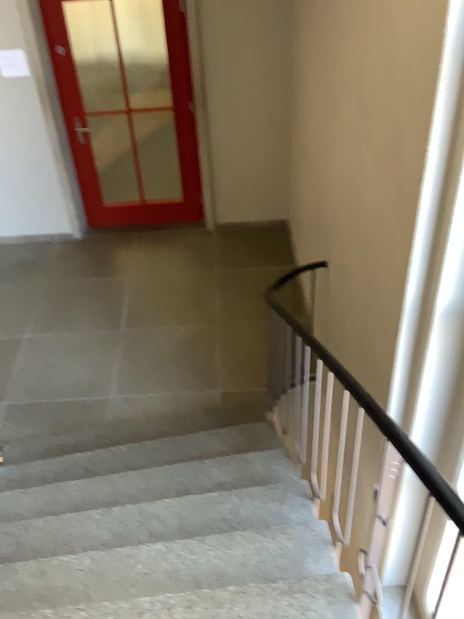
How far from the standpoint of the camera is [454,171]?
1909 mm

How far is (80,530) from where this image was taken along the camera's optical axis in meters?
2.94

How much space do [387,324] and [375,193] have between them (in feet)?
1.64

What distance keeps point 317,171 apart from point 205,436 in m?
1.76

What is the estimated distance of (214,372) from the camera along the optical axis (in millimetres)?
4516

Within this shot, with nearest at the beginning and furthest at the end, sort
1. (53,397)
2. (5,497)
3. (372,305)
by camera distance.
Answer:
1. (372,305)
2. (5,497)
3. (53,397)

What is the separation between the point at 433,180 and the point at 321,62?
1988mm

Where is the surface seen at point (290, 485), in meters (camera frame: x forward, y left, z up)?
(3.16, -0.28, -0.84)

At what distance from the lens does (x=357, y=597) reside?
2.28m

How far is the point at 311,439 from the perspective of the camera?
115 inches

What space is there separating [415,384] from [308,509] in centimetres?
85

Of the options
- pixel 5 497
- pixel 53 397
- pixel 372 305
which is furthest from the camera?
pixel 53 397

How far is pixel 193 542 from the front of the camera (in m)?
2.79

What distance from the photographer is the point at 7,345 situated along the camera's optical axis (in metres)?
4.82

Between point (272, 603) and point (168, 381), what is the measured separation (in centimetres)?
229

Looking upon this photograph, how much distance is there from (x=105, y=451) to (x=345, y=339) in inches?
61.3

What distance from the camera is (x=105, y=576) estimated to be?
258 centimetres

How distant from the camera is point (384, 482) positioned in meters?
2.70

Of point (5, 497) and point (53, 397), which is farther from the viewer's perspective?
point (53, 397)

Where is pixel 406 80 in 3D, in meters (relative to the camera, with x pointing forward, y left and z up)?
(2.02, -0.54, 0.71)

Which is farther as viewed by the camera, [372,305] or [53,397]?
[53,397]

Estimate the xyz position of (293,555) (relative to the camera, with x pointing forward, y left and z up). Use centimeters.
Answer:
(257, -24, -96)
